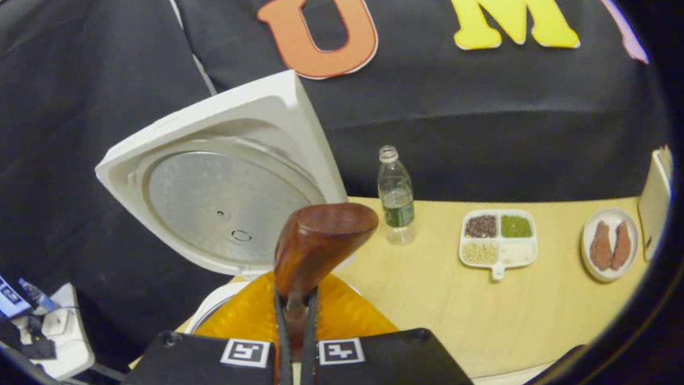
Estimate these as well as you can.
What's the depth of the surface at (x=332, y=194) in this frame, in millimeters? About 162 mm
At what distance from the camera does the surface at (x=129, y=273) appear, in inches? About 29.4 in
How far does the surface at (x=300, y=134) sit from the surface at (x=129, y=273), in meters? About 1.138 m
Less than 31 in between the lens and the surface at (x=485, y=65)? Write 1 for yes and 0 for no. 1
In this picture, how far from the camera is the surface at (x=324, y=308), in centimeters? About 10.4 cm
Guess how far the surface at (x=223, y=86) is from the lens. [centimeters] About 63.6 cm
